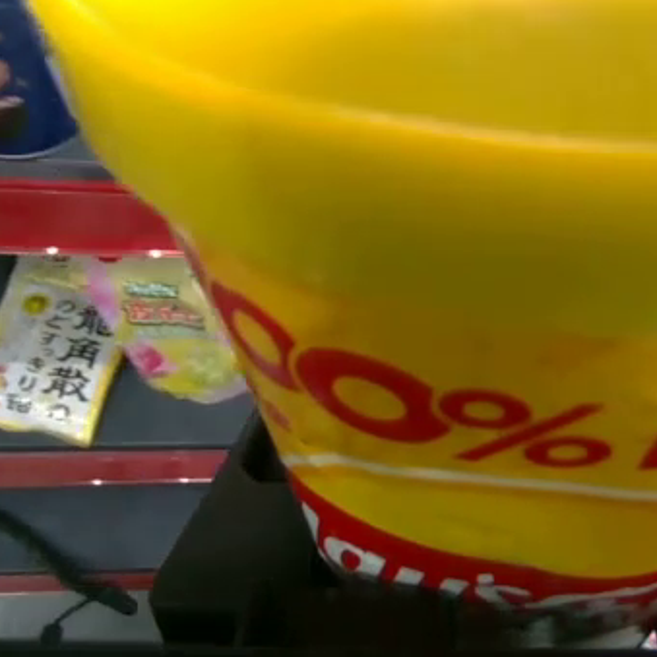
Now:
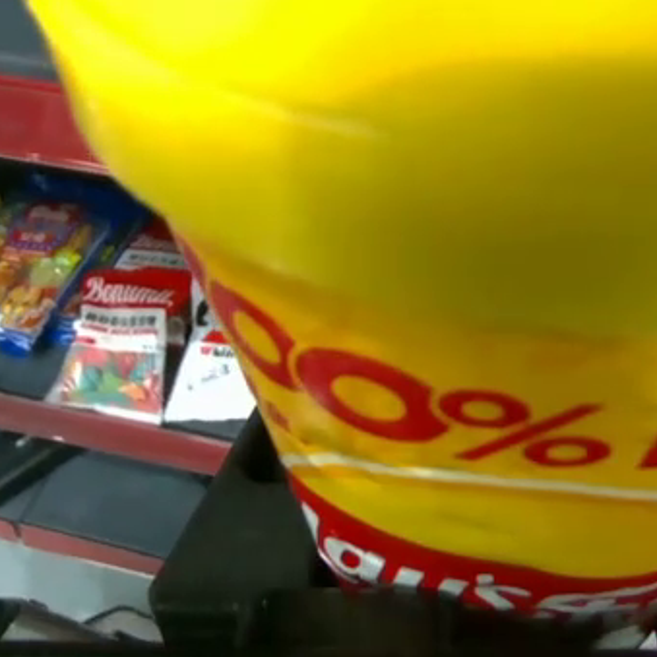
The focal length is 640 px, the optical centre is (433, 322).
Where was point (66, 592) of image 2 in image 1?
out of view
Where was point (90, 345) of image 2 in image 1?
out of view
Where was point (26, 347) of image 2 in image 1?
out of view
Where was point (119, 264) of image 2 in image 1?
out of view
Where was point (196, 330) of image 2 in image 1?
out of view
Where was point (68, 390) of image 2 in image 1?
out of view
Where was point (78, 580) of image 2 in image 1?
out of view
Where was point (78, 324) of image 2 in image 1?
out of view
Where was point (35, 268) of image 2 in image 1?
out of view
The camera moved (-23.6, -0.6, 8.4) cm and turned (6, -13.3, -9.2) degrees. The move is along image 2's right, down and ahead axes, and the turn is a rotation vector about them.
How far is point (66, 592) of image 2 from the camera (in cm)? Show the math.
Match in image 1: out of view, so can't triangulate
Depth ≈ 100.5 cm
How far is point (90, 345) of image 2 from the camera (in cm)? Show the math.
Match in image 1: out of view, so can't triangulate
Depth ≈ 67.8 cm
